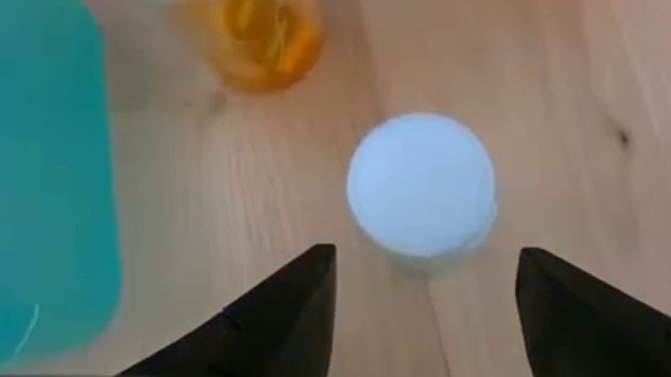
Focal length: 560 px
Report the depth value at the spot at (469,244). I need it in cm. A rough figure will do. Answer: ~10 centimeters
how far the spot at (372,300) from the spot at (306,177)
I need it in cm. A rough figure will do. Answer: ~4 centimeters
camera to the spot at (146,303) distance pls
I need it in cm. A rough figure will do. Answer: ~17 centimeters
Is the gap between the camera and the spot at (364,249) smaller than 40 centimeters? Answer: yes
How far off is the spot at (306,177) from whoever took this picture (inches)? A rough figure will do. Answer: ~7 inches
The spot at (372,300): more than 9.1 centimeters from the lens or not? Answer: yes
